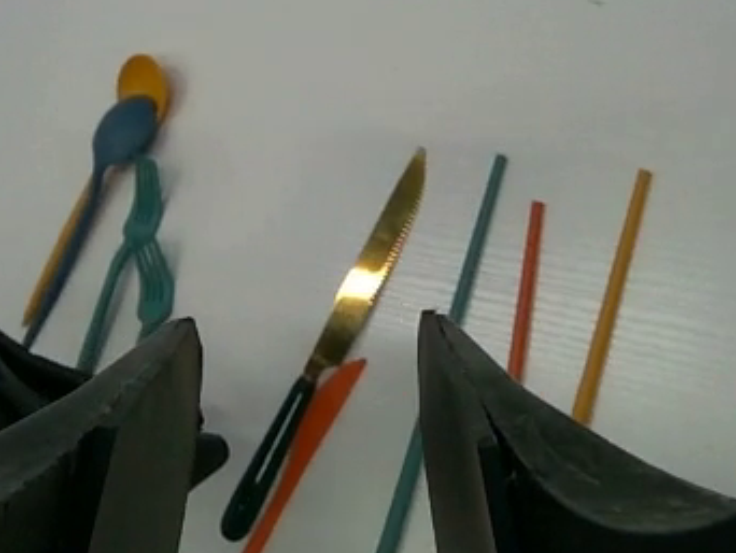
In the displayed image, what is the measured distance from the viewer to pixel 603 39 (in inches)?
13.49

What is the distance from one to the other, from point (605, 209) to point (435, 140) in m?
0.083

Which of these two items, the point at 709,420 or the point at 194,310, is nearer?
the point at 709,420

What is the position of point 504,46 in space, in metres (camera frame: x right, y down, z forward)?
(0.059, -0.100, 0.365)

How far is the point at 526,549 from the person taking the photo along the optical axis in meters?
0.071

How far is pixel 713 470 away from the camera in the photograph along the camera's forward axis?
0.979ft

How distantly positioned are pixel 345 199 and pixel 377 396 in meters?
0.092

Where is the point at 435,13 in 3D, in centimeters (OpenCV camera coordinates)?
(3.1, -12.0, 38.5)

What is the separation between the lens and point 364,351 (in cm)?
37.6

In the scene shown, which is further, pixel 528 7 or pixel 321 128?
pixel 321 128

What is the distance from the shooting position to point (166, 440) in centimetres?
12.2

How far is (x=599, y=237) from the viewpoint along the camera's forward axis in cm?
33.1

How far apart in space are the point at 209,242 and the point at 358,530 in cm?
16.1

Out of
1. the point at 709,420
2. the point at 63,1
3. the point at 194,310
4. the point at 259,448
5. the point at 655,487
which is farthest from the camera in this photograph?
the point at 63,1

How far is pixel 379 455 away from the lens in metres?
0.364

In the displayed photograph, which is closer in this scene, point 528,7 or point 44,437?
point 44,437

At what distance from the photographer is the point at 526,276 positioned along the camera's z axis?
1.120 ft

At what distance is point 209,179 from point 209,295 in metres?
0.061

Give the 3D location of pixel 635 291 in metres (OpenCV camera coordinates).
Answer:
(0.099, 0.005, 0.321)

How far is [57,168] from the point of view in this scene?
50.4 cm

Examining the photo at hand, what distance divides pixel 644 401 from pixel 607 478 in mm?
247

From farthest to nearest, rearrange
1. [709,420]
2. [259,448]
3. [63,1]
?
[63,1], [259,448], [709,420]

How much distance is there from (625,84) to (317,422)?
19.3cm
